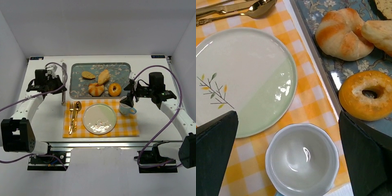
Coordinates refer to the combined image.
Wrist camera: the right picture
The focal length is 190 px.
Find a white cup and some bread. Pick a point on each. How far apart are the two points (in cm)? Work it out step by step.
White cup: pixel (301, 159), depth ≈ 30.0 cm
Bread: pixel (369, 94), depth ≈ 34.1 cm
Difference across the image ≈ 16.1 cm
Depth difference = 34.1 − 30.0 = 4.1 cm
Total distance = √(difference across the image² + depth difference²) = √(16.1² + 4.1²) = 16.6 cm
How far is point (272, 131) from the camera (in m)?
0.322
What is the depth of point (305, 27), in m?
0.382
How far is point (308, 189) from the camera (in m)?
0.216
